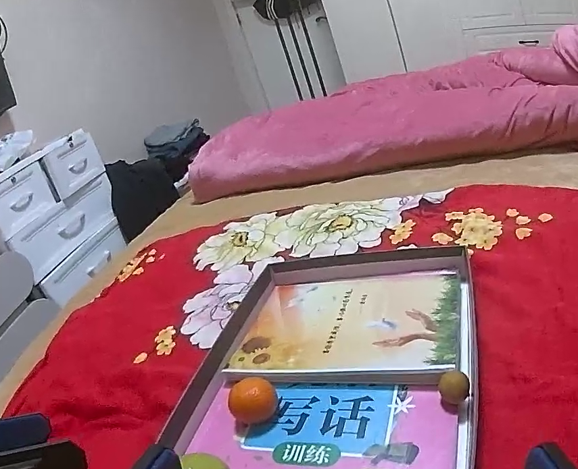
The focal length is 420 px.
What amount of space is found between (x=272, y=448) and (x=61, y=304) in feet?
4.390

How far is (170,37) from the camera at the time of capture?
2679mm

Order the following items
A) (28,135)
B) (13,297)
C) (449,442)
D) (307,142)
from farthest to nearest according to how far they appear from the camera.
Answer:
(28,135) > (13,297) > (307,142) > (449,442)

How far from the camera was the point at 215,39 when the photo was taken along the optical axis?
10.382 ft

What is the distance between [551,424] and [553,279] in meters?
0.165

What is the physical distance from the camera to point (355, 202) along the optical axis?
62.6 centimetres

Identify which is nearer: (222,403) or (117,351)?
(222,403)

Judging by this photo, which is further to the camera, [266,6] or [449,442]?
[266,6]

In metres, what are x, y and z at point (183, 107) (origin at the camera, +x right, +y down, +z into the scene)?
(-0.752, -0.913, 2.775)

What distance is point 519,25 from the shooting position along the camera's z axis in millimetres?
2056

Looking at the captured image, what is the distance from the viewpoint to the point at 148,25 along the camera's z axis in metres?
2.485

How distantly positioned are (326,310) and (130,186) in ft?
5.045

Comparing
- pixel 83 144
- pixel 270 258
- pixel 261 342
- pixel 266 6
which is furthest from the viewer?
pixel 266 6

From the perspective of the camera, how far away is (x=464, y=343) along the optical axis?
0.295m

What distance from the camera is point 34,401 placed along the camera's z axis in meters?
0.438

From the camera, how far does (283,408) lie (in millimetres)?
310

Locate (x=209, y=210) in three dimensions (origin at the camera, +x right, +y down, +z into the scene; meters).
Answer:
(-0.172, -0.055, 0.893)

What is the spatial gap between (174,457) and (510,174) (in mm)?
655

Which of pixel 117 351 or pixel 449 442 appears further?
pixel 117 351

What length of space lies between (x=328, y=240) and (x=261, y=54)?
324.4cm

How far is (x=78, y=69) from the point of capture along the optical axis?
1985mm

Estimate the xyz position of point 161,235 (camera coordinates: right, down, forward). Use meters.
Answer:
(-0.272, -0.007, 0.864)

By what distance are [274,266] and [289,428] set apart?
0.226 metres
